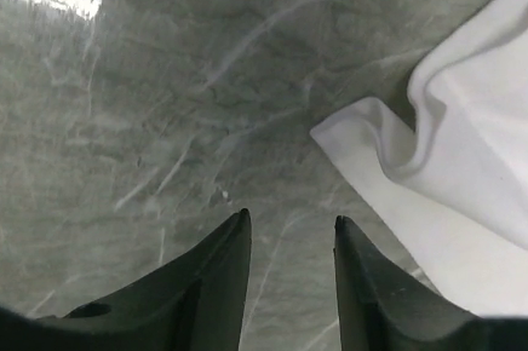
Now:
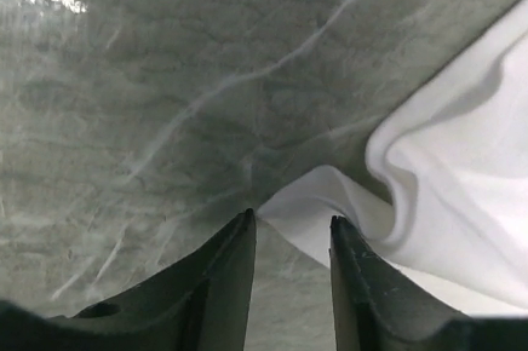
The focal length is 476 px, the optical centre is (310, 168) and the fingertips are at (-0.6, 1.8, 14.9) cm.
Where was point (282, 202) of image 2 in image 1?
[332, 127]
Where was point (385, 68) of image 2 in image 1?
[435, 2]
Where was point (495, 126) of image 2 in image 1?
[526, 63]
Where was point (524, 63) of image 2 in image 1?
out of view
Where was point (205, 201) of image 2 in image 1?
[266, 119]
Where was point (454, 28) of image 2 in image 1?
out of view
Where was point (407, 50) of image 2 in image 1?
out of view
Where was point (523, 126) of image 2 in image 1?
out of view
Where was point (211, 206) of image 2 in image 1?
[270, 125]
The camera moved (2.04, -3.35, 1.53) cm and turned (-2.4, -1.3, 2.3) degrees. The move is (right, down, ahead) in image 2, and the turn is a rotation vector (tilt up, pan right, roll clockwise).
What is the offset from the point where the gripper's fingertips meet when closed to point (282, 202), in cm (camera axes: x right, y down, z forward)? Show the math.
In image 1: (332, 127)
Lens distortion: small
Corrected for the turn = (332, 127) rotated by (2.4, 1.3, -2.3) degrees = (341, 106)
Shift in y = 106 - 202 = -96 px
Pixels from centre = 106 - 168 = -62 px
Depth = (focal length × move down - pixels from centre × move ahead) / shift = (476 × (-3.35) - (-62) × 1.53) / (-96) = (-1594.6 - (-94.86)) / (-96) = -1499.74 / (-96) = 15.6 cm
Right of the camera = (x - centre x) × depth / focal length = (282 - 310) × 15.6 / 476 = -0.9 cm
Down from the camera = (y - centre y) × depth / focal length = (202 - 168) × 15.6 / 476 = 1.1 cm
Offset = (right, down, depth) - fingertips = (-0.9, 1.1, 15.6) - (-0.6, 1.8, 14.9) = (-0.3, -0.7, 0.7) cm
Between the fingers? maybe
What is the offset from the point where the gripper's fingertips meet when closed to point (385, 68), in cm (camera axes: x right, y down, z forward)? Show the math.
In image 1: (435, 2)
Lens distortion: small
Corrected for the turn = (435, 2) rotated by (2.4, 1.3, -2.3) degrees = (441, -27)
Shift in y = -27 - 68 = -95 px
Pixels from centre = -27 - 168 = -195 px
Depth = (focal length × move down - pixels from centre × move ahead) / shift = (476 × (-3.35) - (-195) × 1.53) / (-95) = (-1594.6 - (-298.35)) / (-95) = -1296.25 / (-95) = 13.6 cm
Right of the camera = (x - centre x) × depth / focal length = (385 - 310) × 13.6 / 476 = 2.1 cm
Down from the camera = (y - centre y) × depth / focal length = (68 - 168) × 13.6 / 476 = -2.9 cm
Offset = (right, down, depth) - fingertips = (2.1, -2.9, 13.6) - (-0.6, 1.8, 14.9) = (2.7, -4.7, -1.3) cm
Between the fingers? no
